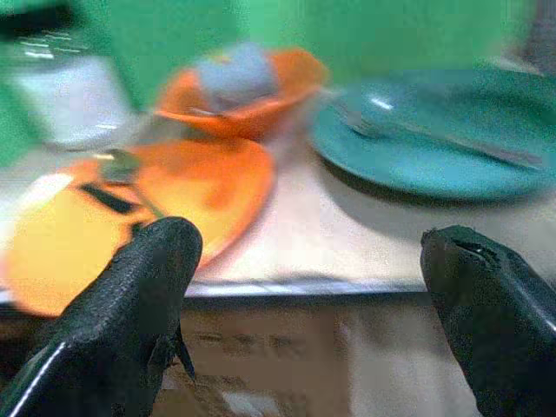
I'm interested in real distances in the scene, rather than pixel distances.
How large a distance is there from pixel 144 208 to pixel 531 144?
0.984ft

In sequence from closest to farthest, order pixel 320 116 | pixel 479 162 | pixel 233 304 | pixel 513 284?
pixel 513 284 → pixel 233 304 → pixel 479 162 → pixel 320 116

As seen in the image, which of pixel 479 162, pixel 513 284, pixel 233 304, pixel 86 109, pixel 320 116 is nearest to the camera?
pixel 513 284

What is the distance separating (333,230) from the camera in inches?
9.34

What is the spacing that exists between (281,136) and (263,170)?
71mm

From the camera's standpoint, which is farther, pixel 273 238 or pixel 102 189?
pixel 102 189

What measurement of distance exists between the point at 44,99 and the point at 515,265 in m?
0.449

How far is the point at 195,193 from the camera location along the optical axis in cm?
29.1

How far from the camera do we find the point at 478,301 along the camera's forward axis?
2.90 inches

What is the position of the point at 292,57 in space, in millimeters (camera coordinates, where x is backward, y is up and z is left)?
(-375, 159, -12)

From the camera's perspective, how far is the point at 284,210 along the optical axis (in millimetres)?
259

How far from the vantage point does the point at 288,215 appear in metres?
0.255

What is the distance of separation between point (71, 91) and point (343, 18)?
0.315 m

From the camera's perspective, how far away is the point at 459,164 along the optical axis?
10.24 inches

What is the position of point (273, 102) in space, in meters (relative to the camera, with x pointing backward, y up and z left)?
(-0.319, 0.095, 0.007)

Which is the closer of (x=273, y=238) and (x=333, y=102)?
(x=273, y=238)

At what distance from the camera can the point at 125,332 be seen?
2.43 inches

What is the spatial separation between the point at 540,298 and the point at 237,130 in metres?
0.288

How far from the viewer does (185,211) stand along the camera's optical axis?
0.275 m

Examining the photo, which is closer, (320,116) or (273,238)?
(273,238)

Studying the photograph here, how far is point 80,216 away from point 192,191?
9.5 centimetres

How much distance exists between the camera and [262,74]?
1.096 ft

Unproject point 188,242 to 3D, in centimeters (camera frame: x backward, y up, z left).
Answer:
(-9.3, -0.9, 2.4)
